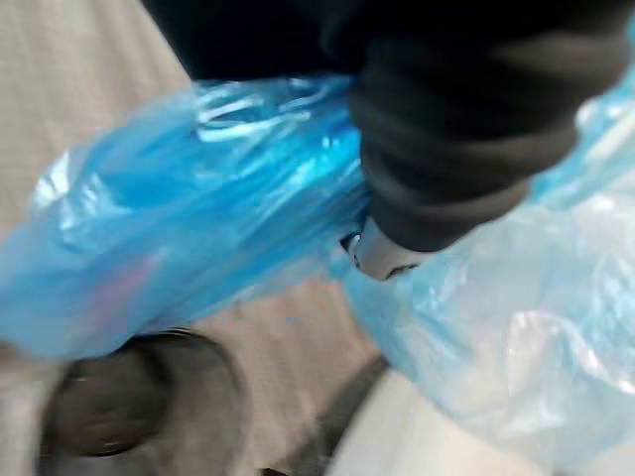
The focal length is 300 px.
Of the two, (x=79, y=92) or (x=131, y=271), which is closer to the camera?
(x=131, y=271)

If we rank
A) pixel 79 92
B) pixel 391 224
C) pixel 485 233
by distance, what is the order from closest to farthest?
pixel 391 224, pixel 485 233, pixel 79 92

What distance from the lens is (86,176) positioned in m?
0.088

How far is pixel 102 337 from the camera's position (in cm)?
13.2

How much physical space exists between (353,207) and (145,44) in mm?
809

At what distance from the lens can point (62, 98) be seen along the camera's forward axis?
1.716ft

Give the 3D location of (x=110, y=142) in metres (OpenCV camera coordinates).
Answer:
(-0.064, -0.031, 0.089)

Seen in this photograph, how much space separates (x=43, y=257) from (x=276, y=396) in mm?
694

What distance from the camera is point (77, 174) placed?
8.9 cm

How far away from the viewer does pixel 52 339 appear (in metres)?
0.132

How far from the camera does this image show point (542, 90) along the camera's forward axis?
42 millimetres

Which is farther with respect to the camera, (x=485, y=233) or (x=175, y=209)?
(x=485, y=233)

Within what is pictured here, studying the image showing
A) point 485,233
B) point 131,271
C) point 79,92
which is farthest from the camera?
point 79,92

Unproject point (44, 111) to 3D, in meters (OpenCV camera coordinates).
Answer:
(-0.477, -0.228, 0.500)

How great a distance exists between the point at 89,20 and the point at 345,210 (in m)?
0.802

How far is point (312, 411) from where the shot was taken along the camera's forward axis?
0.772 meters

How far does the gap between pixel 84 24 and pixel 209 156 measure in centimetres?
77.3

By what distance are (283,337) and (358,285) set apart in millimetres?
660

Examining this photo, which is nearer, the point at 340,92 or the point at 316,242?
the point at 340,92

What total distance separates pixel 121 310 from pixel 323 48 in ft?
0.393

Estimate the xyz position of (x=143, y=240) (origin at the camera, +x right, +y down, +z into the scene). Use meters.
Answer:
(-0.059, -0.002, 0.097)

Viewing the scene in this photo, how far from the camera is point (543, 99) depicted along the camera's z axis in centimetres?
4.3

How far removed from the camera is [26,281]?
112mm
